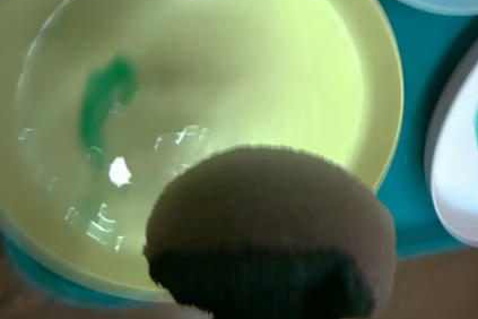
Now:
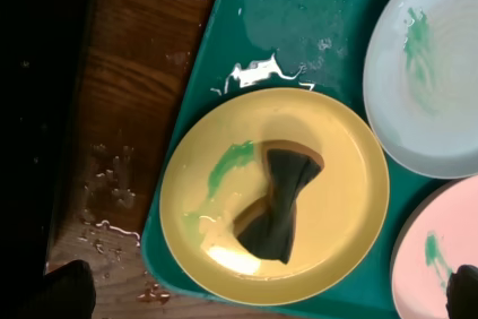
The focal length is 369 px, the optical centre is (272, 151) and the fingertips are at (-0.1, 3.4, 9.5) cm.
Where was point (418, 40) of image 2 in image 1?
out of view
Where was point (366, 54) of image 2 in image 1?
out of view
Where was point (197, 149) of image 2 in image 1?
[28, 98]
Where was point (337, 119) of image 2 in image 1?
out of view
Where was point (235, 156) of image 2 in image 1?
[106, 91]
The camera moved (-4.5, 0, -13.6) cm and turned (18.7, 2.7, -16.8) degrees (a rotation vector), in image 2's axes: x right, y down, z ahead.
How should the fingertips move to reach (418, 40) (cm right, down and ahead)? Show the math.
Same point in image 1: out of view, so can't triangulate
Depth: about 29.0 cm
Right of the camera = (x - centre x) * depth / focal length = (418 - 272) * 29.0 / 369 = 11.5 cm
Down from the camera = (y - centre y) * depth / focal length = (40 - 151) * 29.0 / 369 = -8.7 cm
Offset = (right, down, depth) - fingertips = (11.5, -8.7, 29.0) - (-0.1, 3.4, 9.5) = (11.6, -12.1, 19.5) cm
Between the fingers? no
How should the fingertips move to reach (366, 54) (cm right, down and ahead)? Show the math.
Same point in image 1: out of view, so can't triangulate
Depth: about 26.9 cm
Right of the camera = (x - centre x) * depth / focal length = (366 - 272) * 26.9 / 369 = 6.9 cm
Down from the camera = (y - centre y) * depth / focal length = (54 - 151) * 26.9 / 369 = -7.1 cm
Offset = (right, down, depth) - fingertips = (6.9, -7.1, 26.9) - (-0.1, 3.4, 9.5) = (7.0, -10.5, 17.4) cm
Between the fingers? no
